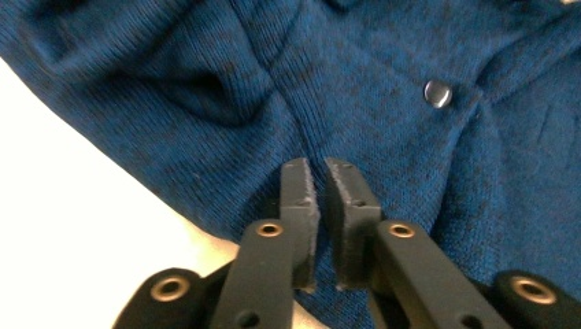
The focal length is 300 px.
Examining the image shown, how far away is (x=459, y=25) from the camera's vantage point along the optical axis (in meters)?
0.14

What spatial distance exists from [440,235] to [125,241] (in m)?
0.11

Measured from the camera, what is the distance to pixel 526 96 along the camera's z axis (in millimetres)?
144

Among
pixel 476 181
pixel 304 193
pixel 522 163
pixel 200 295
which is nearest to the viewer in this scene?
pixel 200 295

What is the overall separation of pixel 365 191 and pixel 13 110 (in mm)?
136

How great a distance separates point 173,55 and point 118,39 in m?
0.01

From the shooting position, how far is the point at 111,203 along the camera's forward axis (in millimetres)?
112

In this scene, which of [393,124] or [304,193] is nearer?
[304,193]

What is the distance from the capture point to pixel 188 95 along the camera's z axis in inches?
3.73

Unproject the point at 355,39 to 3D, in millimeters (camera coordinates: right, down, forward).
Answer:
(27, -52, 122)

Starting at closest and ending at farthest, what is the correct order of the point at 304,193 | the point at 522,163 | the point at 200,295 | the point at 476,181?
the point at 200,295
the point at 304,193
the point at 476,181
the point at 522,163

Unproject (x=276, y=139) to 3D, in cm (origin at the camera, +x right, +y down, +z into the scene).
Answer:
(-0.5, -0.8, 9.4)

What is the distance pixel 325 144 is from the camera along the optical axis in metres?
0.10

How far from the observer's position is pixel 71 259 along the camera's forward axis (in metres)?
0.10

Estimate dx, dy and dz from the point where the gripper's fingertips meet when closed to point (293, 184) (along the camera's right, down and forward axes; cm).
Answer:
(-0.9, -0.2, -3.0)

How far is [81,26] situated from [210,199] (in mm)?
63

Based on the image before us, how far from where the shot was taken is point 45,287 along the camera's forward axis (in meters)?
0.10

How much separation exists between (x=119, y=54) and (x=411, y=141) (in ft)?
0.32

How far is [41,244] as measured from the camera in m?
0.10

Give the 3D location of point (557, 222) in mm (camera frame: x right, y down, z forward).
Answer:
(109, 24, 121)

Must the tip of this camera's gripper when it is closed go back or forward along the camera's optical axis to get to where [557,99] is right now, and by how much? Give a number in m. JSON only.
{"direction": "forward", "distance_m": 0.035}

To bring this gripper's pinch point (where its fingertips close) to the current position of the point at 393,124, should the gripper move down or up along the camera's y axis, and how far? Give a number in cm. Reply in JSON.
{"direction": "up", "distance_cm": 2.2}

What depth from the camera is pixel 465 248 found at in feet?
0.30

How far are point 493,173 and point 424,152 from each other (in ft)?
0.09

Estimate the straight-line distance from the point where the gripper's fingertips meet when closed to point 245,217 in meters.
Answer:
0.03

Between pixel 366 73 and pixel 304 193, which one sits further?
pixel 366 73

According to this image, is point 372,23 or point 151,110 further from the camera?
point 372,23
